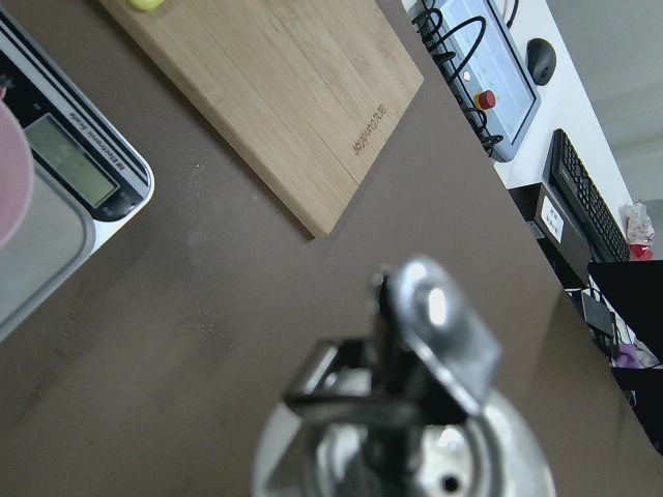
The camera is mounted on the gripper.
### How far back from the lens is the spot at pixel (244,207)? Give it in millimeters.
374 millimeters.

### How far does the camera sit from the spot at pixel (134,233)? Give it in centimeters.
31.4 centimeters.

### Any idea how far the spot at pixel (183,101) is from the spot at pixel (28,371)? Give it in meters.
0.203 meters.

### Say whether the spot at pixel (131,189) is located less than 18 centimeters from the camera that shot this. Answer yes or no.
No.

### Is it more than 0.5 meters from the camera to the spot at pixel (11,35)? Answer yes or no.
No.

